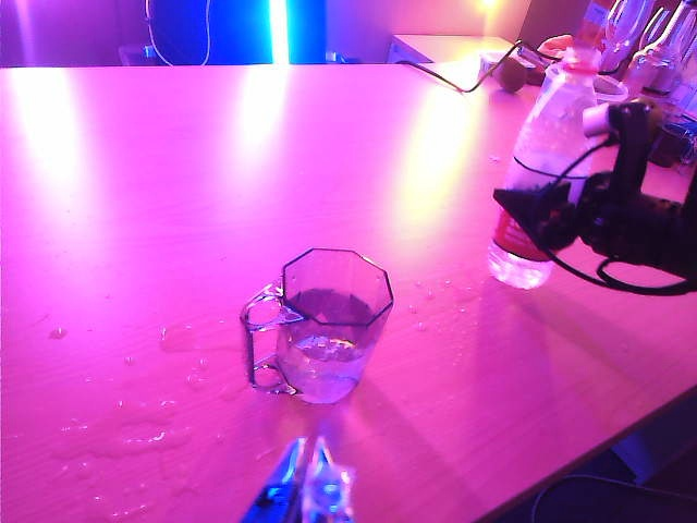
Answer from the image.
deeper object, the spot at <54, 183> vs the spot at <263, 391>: The spot at <54, 183>.
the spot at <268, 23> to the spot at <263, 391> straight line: 109.8cm.
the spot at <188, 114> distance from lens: 72.2cm.
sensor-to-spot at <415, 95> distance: 94.9cm.
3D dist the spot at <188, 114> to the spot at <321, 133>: 19.4cm.
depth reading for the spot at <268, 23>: 122.7cm.
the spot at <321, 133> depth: 75.5cm.
